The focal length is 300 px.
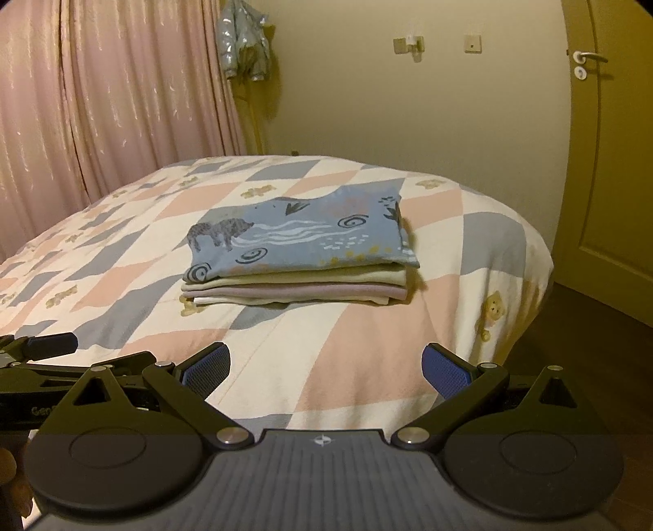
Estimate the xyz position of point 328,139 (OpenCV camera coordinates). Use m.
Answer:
(0.035, -0.807, 1.751)

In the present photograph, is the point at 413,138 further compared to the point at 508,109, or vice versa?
the point at 413,138

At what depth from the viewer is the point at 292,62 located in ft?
5.197

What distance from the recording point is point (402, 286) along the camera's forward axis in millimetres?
286

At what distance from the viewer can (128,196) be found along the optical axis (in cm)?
98.1

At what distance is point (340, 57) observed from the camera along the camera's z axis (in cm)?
138.7

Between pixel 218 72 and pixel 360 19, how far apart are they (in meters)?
0.972

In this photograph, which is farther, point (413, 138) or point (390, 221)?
point (413, 138)

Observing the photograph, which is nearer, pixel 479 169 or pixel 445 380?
pixel 445 380

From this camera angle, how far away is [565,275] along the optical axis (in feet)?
3.469

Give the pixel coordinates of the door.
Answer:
(604, 163)

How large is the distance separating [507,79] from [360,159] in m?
0.974

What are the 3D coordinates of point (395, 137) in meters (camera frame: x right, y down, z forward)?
(0.395, -0.712, 1.477)

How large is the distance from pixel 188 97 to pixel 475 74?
1664 millimetres

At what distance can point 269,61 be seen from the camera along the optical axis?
1.602 meters

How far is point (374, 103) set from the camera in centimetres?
143.9

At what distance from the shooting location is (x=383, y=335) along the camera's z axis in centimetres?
25.4

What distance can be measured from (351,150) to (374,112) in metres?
0.291
